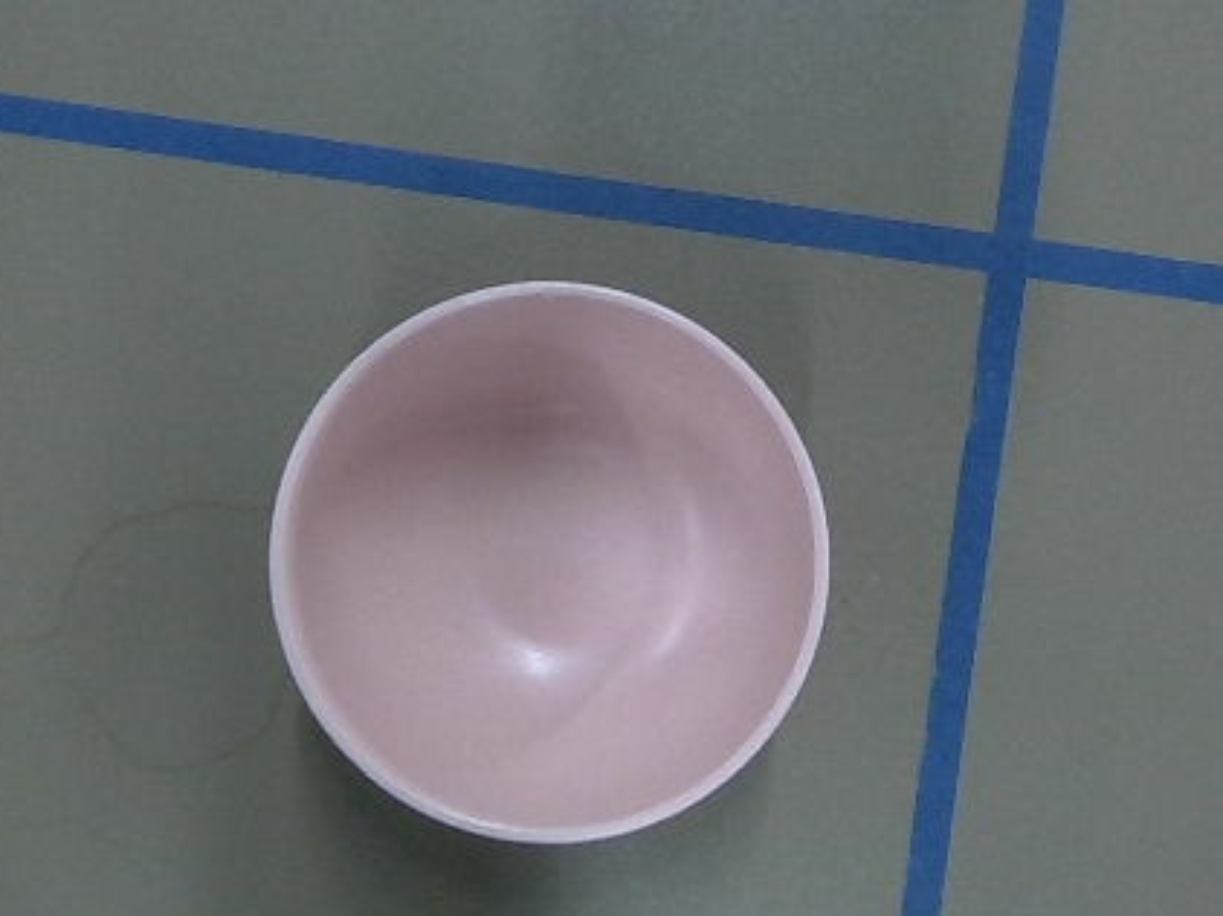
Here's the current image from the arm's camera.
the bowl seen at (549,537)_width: 122 mm
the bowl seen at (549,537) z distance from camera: 349 mm
